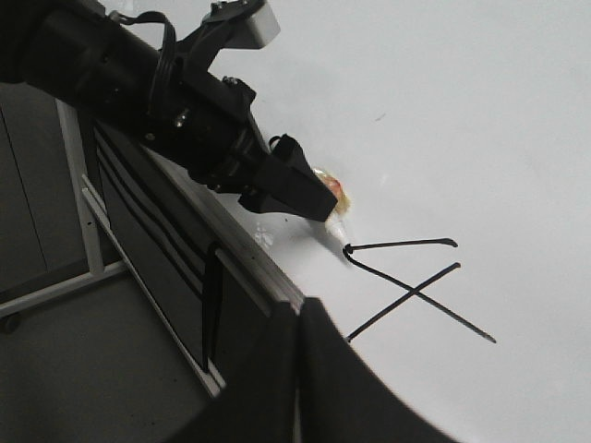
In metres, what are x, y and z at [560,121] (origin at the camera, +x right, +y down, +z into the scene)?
(0.177, -0.061, 0.309)

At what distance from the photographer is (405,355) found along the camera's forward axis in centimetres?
30.3

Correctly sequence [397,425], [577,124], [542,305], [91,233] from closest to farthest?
[397,425]
[542,305]
[577,124]
[91,233]

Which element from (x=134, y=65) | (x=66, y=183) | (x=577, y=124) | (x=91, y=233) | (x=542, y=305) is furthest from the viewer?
(x=91, y=233)

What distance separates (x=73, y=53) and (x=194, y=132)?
72mm

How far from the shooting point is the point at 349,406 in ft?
0.22

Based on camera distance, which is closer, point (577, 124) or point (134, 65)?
point (134, 65)

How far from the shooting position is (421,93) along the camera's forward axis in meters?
0.36

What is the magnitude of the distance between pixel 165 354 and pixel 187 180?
3.106ft

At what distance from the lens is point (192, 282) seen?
2.087 ft

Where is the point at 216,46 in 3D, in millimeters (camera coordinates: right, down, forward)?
(-50, -100, 276)

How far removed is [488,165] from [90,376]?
3.894 ft

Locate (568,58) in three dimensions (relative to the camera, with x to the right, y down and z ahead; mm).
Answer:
(188, -107, 320)

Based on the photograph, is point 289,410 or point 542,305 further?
point 542,305

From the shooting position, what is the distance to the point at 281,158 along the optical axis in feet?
0.96

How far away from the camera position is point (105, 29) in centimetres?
23.6

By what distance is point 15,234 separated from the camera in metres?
1.09

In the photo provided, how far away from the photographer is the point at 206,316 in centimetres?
64.5

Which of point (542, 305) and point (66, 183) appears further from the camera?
point (66, 183)

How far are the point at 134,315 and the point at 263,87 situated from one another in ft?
3.53

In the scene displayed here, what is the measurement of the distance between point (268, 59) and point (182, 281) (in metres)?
0.36

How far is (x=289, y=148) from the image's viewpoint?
29.2 cm

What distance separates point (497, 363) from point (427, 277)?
2.66 inches
